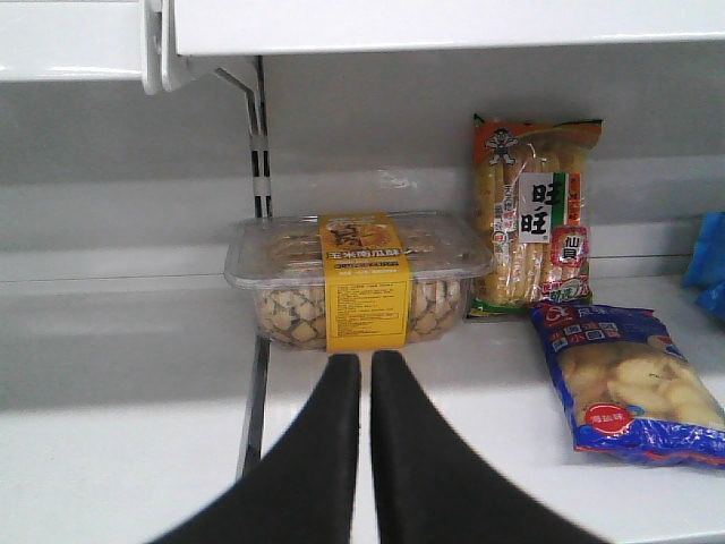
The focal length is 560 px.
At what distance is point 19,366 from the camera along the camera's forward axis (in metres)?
0.50

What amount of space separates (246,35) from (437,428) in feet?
0.54

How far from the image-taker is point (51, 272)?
619 millimetres

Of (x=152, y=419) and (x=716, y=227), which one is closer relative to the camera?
(x=152, y=419)

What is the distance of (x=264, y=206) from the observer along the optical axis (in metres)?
0.60

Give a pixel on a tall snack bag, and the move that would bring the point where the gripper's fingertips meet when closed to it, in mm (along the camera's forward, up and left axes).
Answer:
(535, 217), offset (438, 67, -172)

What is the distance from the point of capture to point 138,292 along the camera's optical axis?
627 mm

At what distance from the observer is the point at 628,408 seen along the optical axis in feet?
1.27

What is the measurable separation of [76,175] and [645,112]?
598 mm

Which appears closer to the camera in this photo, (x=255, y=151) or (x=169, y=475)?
(x=169, y=475)

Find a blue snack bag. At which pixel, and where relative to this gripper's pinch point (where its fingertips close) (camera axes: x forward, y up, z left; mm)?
(629, 380), offset (296, -63, -197)

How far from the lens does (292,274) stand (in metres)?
0.47

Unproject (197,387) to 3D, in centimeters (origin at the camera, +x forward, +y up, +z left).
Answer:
(47.5, -11.2, 14.0)

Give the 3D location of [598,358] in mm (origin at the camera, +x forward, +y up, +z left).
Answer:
(444, -82, -186)

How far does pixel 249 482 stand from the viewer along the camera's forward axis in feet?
0.23

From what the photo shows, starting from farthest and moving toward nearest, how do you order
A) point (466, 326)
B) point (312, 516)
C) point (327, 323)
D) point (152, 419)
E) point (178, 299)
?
1. point (178, 299)
2. point (466, 326)
3. point (327, 323)
4. point (152, 419)
5. point (312, 516)

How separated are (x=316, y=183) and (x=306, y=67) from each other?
0.12 meters

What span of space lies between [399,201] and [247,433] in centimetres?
29.7

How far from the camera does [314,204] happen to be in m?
0.61
